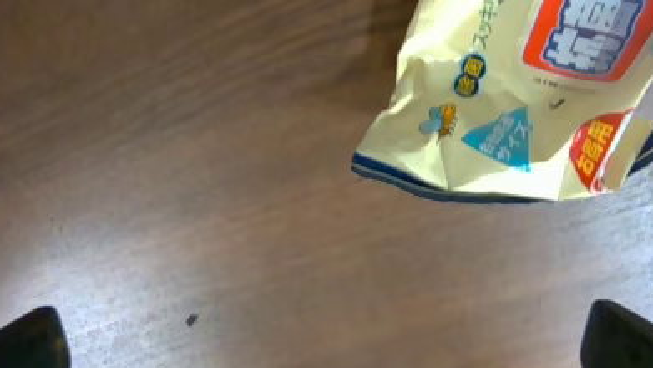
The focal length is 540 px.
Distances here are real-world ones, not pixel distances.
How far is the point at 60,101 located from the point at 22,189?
0.06m

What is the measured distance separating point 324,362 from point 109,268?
141mm

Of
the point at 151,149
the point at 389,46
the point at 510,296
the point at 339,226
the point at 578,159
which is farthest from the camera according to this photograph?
the point at 510,296

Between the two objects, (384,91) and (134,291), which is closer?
(384,91)

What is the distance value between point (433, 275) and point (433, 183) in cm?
9.6

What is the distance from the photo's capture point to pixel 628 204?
298 mm

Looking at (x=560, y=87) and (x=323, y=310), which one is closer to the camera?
(x=560, y=87)

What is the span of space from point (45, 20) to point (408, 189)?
182 millimetres

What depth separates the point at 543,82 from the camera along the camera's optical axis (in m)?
0.22

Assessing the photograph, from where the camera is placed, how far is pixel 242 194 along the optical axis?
28.9 centimetres

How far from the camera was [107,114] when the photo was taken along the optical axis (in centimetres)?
26.5

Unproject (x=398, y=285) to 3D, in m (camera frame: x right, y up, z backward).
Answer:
(0.042, -0.058, -0.320)

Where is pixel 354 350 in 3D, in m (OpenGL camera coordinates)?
(0.018, -0.102, -0.342)

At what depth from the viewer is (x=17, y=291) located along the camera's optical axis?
315 millimetres

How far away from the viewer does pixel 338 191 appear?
0.29m

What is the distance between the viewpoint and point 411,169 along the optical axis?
237 millimetres

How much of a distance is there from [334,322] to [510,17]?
7.93 inches

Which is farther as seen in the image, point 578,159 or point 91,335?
point 91,335

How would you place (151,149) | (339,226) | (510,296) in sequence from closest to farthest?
(151,149), (339,226), (510,296)

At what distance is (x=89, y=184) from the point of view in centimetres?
28.4

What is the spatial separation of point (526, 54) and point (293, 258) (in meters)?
0.17

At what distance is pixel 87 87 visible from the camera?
259mm

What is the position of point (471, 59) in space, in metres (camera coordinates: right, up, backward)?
(0.064, 0.055, -0.234)
